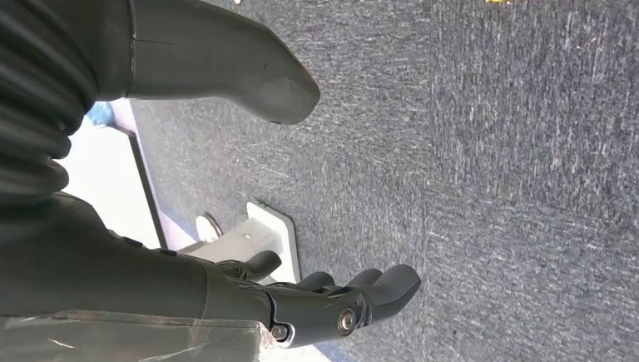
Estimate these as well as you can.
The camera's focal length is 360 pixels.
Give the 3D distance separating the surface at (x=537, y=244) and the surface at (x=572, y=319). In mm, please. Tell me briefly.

They're about 132 mm apart.

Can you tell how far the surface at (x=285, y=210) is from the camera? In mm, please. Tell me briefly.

Roughly 1102 mm from the viewpoint.

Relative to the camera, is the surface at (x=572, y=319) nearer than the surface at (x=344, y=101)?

Yes

